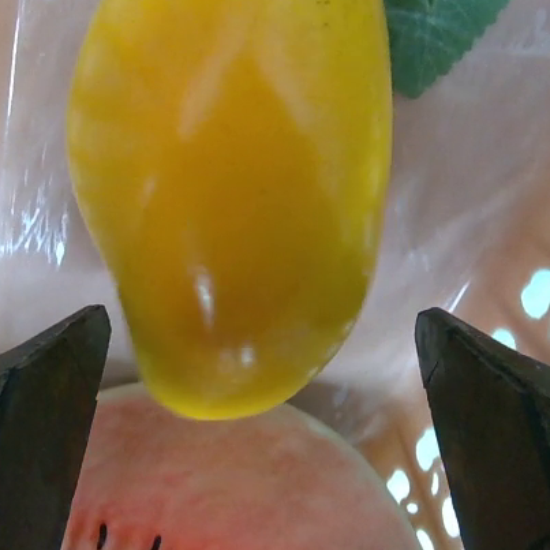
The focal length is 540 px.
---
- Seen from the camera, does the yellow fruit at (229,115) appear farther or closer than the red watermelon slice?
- closer
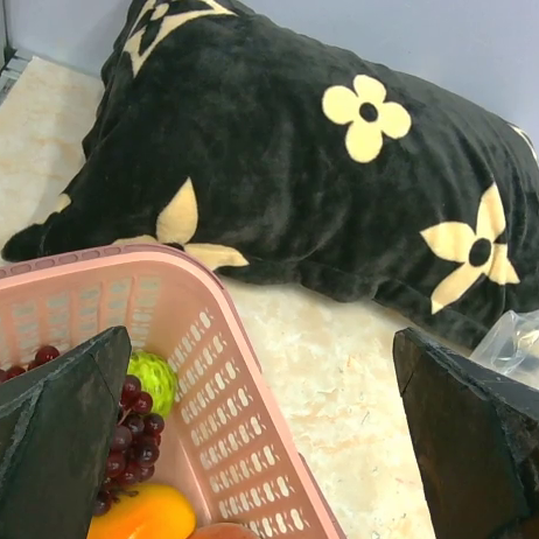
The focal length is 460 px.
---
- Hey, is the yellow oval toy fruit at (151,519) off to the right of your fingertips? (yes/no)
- no
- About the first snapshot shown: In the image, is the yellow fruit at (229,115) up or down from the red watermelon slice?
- up
